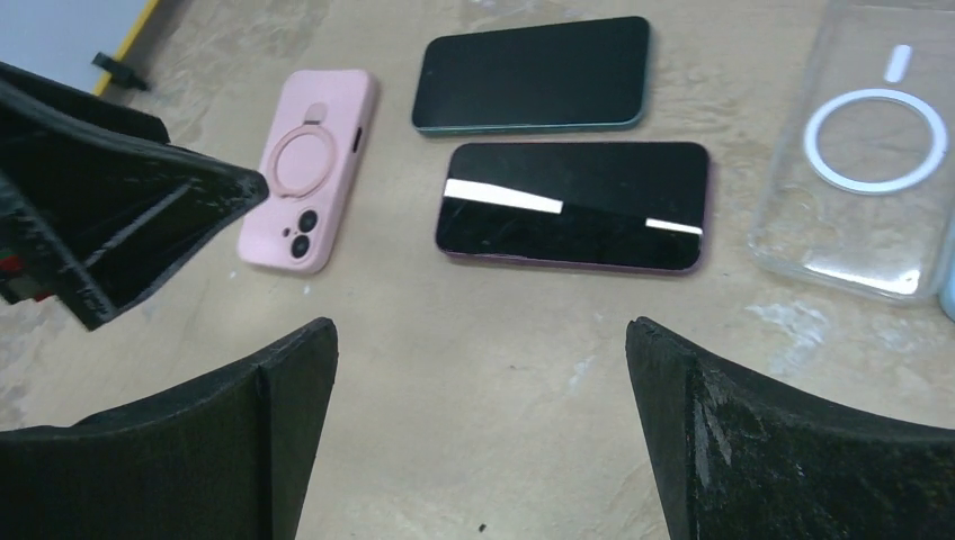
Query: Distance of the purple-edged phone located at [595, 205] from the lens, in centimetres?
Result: It's about 26.0 cm away.
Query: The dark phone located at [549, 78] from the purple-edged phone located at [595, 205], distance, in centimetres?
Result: They're about 8.9 cm apart.
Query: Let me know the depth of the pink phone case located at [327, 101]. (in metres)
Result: 0.349 m, roughly.
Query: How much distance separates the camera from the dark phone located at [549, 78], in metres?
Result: It's about 0.291 m away.
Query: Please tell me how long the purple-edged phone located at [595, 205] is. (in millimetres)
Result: Estimated 144 mm.
